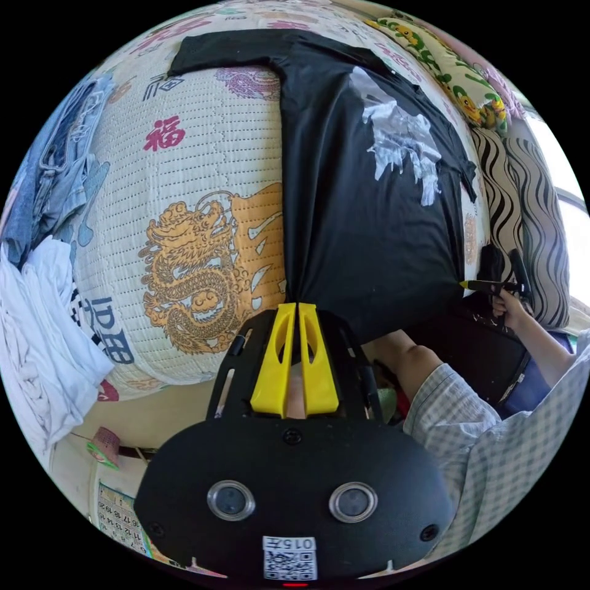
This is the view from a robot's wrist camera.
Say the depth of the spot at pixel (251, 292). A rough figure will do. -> About 0.23 metres from the camera.
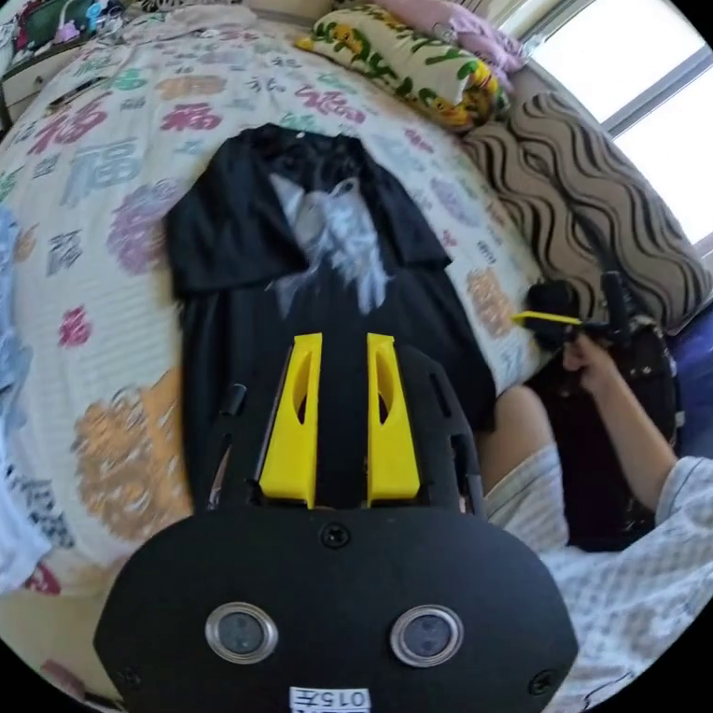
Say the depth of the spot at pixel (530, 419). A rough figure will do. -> About 0.55 metres from the camera.
